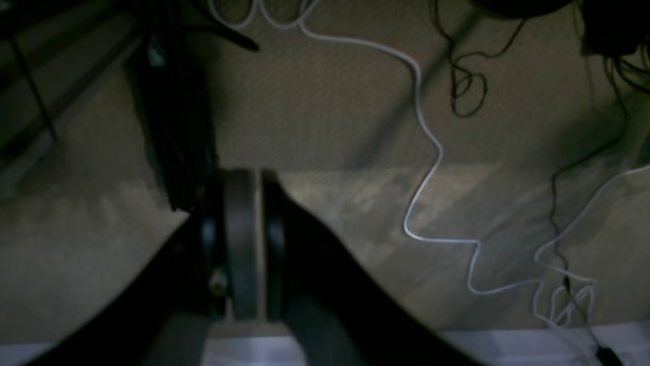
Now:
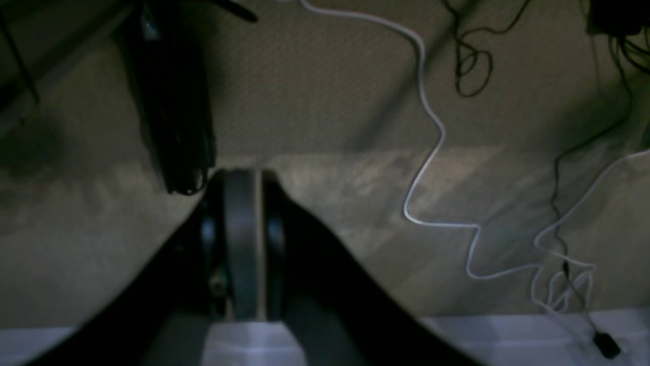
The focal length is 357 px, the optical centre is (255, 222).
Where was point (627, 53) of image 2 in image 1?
[622, 72]
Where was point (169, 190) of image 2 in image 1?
[172, 207]
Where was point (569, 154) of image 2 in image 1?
[565, 171]
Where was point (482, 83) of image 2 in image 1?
[477, 104]
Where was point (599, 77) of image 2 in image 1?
[593, 96]
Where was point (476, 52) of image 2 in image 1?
[471, 75]
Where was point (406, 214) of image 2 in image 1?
[407, 230]
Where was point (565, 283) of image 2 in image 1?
[566, 298]
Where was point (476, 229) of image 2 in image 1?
[476, 244]
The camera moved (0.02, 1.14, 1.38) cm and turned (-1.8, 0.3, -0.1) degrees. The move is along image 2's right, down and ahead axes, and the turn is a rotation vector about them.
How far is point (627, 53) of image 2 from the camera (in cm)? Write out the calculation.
Match in image 1: (622, 72)
Lens distortion: too large to triangulate
Depth ≈ 64.3 cm
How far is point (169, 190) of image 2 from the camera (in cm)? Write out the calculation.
Match in image 1: (172, 207)
Lens distortion: small
With the camera's turn undone = (172, 207) rotated by (1.8, -0.3, 0.1) degrees = (170, 196)
Shift in y = 196 − 190 = 6 px, too small to triangulate
Depth ≈ 74.7 cm
